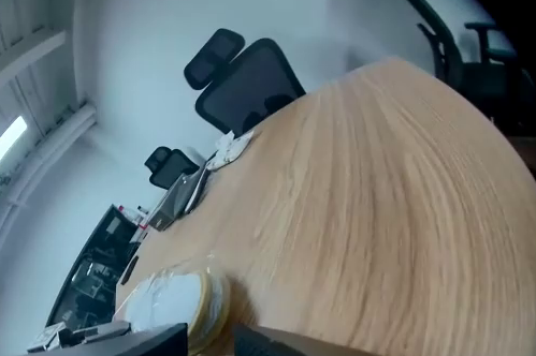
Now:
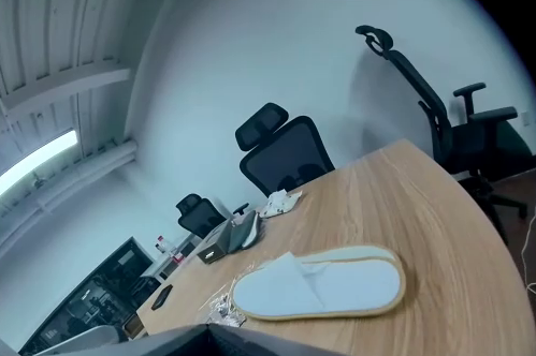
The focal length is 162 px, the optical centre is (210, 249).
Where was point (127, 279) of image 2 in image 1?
[121, 246]
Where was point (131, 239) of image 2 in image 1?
[112, 207]
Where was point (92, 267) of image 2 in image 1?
[81, 246]
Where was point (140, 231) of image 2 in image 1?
[119, 195]
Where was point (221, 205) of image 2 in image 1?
[195, 153]
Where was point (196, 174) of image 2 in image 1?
[163, 123]
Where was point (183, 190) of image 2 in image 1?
[152, 144]
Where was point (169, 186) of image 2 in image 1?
[137, 141]
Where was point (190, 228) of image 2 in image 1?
[164, 186]
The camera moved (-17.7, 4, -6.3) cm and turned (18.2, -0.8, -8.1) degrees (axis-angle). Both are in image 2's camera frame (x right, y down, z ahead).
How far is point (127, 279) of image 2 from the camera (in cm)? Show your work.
In image 1: (121, 246)
Lens distortion: too large to triangulate
Depth: about 277.8 cm
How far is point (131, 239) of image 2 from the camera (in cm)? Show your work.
In image 1: (112, 207)
Lens distortion: too large to triangulate
Depth: about 284.7 cm
